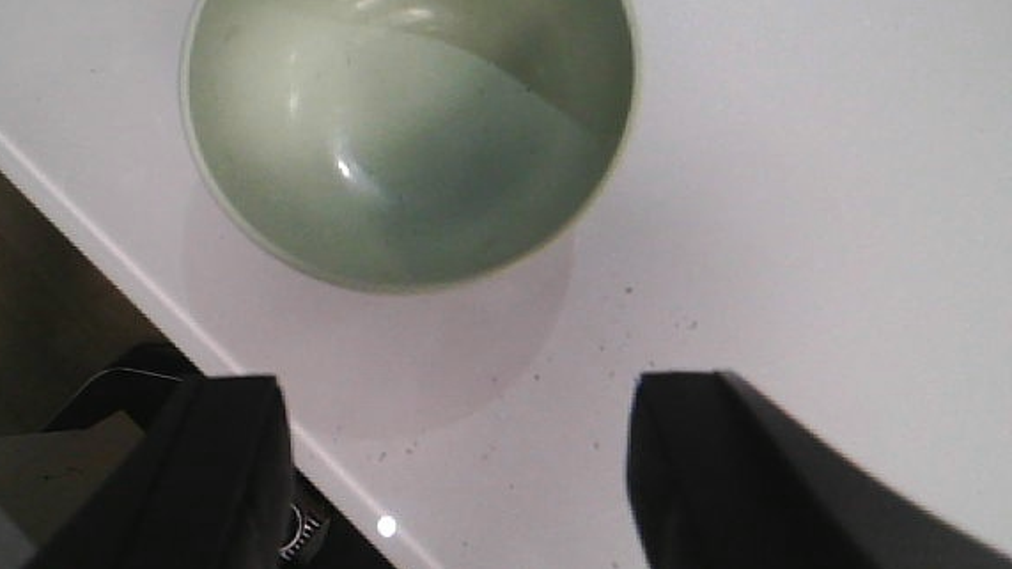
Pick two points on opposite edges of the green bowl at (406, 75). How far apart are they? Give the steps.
Physical span ≈ 12.6 cm
Edges: (183, 77), (633, 77)
Apparent span = 633 - 183 = 450 px
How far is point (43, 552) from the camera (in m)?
0.081
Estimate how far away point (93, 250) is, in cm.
31.3
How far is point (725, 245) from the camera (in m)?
0.298
